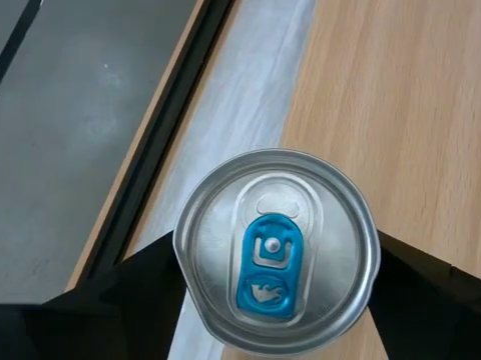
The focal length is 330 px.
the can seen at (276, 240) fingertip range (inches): 1.2
